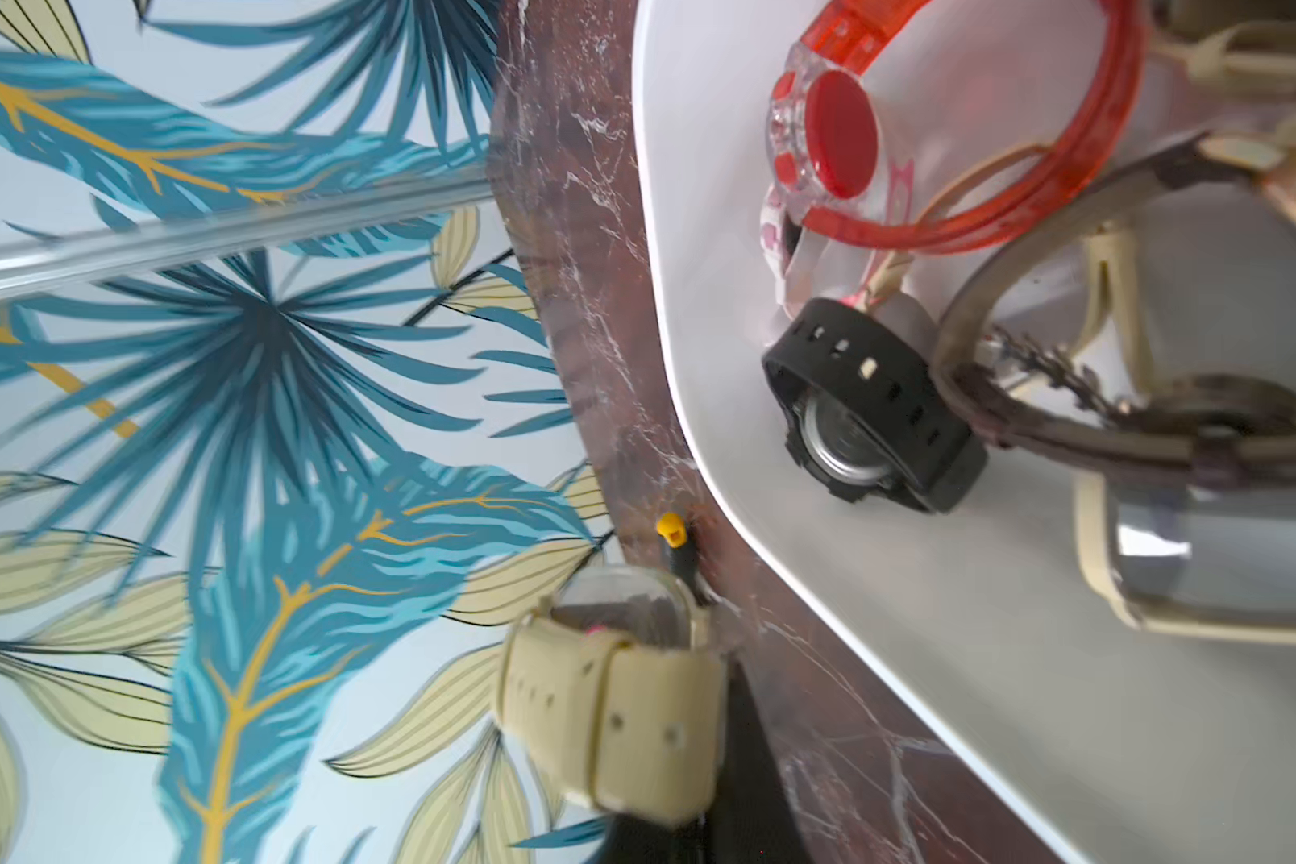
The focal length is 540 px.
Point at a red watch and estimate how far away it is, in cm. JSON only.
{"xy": [840, 160], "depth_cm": 13.8}
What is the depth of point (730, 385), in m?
0.206
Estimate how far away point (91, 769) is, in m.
0.487
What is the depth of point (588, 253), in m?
0.424
